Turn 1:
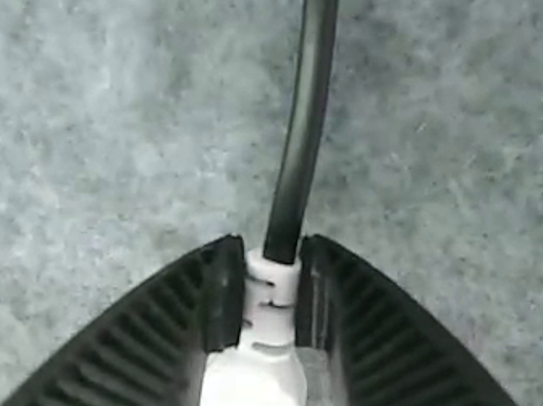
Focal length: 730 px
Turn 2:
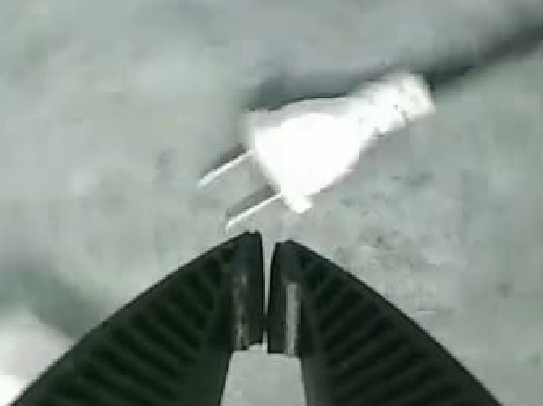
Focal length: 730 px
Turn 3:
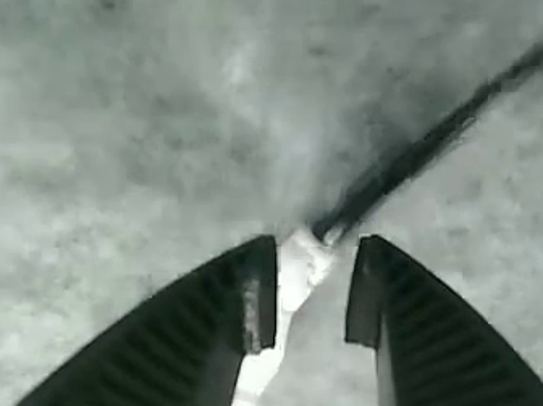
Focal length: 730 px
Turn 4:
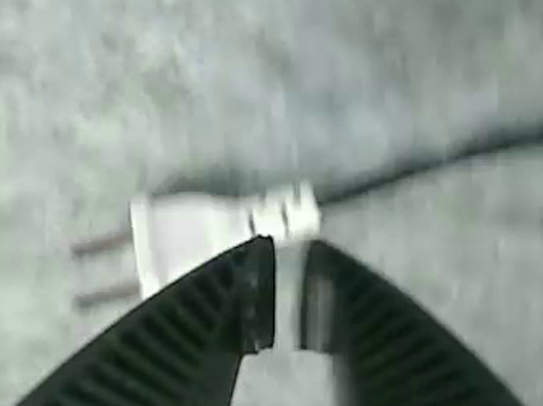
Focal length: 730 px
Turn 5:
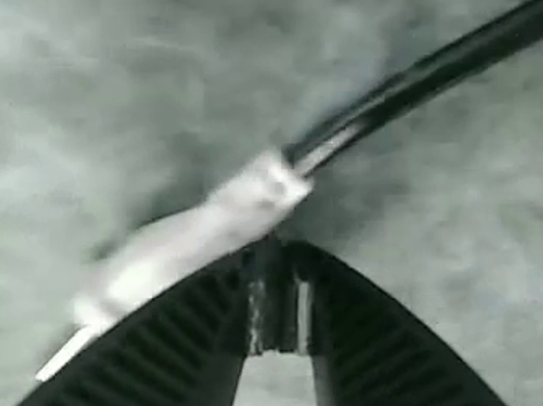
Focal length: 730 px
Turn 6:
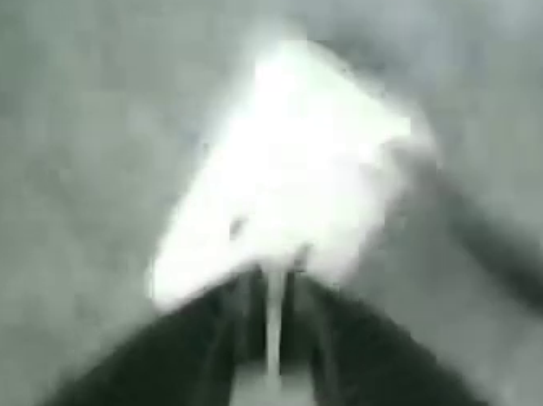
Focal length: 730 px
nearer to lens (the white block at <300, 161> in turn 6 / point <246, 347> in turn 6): point <246, 347> in turn 6
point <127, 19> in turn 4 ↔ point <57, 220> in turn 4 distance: 0.06 metres
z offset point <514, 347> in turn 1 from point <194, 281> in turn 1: 0.03 metres
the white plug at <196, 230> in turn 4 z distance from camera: 0.17 metres
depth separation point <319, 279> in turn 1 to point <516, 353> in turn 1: 0.03 metres
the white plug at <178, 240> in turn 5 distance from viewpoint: 0.12 metres
